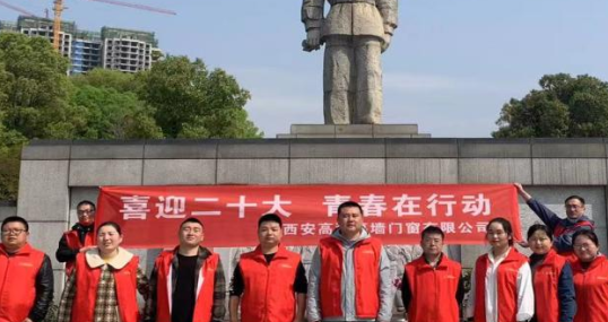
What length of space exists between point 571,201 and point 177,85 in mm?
27632

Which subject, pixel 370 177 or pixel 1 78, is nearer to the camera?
pixel 370 177

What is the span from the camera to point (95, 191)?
984 centimetres

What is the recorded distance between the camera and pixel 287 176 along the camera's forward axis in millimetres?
9435

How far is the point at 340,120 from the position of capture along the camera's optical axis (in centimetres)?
1113

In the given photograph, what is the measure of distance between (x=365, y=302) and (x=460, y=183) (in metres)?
4.64

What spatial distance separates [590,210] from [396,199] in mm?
2833

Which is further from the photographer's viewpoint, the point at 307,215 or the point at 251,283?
the point at 307,215

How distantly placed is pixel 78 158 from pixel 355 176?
4.00 meters

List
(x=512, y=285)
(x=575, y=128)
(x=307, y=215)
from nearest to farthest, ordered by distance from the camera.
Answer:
1. (x=512, y=285)
2. (x=307, y=215)
3. (x=575, y=128)

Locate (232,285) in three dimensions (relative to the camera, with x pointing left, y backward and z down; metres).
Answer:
(0.54, -5.09, 0.96)

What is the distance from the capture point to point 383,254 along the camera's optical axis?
5.06m

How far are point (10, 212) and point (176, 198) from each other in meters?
3.31

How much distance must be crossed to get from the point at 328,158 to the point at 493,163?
7.78ft

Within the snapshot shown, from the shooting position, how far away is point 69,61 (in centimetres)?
3896

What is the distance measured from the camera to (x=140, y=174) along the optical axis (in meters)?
9.76

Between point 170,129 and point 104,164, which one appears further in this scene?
point 170,129

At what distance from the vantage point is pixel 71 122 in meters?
36.2

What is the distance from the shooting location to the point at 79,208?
279 inches

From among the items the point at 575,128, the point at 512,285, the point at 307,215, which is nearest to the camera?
the point at 512,285

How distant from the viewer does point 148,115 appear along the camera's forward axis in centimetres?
3222

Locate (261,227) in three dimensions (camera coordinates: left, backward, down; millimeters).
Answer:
(313, -5063, 515)

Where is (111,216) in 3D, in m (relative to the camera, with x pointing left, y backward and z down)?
(2.44, -8.73, 0.73)
